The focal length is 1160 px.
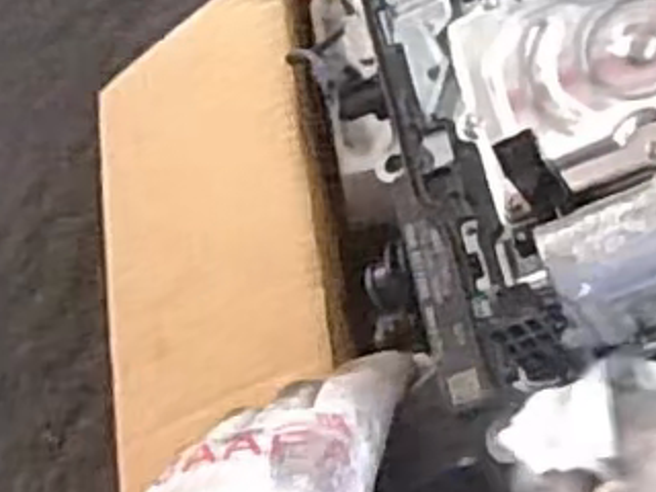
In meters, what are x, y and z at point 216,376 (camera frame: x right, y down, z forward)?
(-0.048, 0.058, 0.550)

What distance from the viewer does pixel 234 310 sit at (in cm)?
55.1

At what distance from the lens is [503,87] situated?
0.414 m

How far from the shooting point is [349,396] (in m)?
0.386

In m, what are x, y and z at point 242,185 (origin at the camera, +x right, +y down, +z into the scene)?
(-0.038, -0.029, 0.562)

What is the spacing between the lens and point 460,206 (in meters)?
0.413

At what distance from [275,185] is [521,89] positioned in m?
0.169

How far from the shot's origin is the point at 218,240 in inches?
22.40

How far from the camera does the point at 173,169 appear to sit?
0.601 metres

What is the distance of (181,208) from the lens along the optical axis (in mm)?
592

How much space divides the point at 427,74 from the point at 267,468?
162 mm

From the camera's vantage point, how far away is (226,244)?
0.565m

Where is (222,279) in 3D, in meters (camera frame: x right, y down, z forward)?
(-0.047, 0.015, 0.562)

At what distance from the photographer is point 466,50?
428 millimetres

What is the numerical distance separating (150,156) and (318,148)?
108 mm
